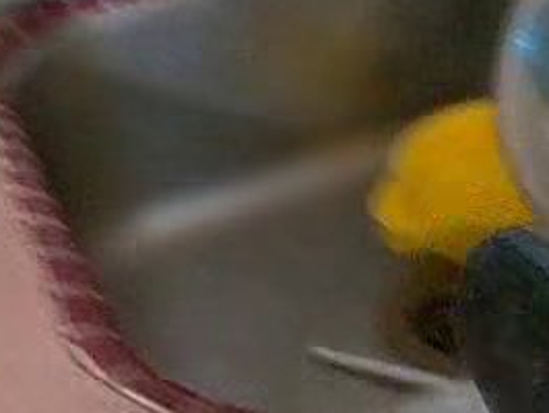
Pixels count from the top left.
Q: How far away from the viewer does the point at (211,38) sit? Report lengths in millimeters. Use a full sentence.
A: Measured from the camera, the point at (211,38) is 462 millimeters away.
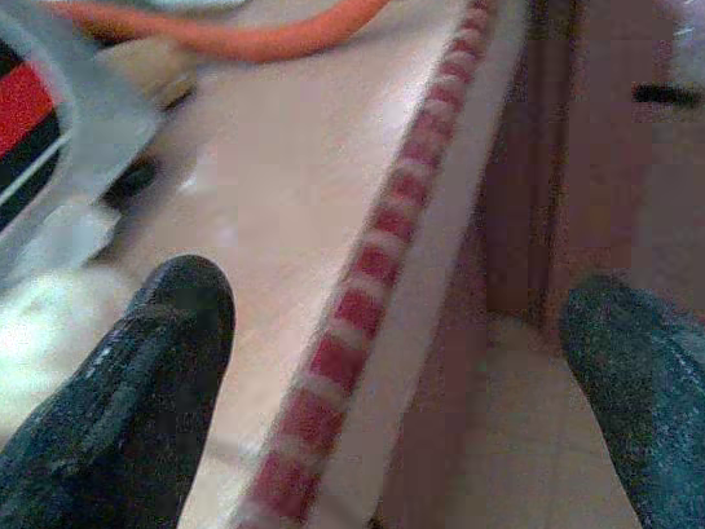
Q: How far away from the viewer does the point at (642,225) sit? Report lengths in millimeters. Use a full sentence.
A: Measured from the camera, the point at (642,225) is 518 millimeters away.
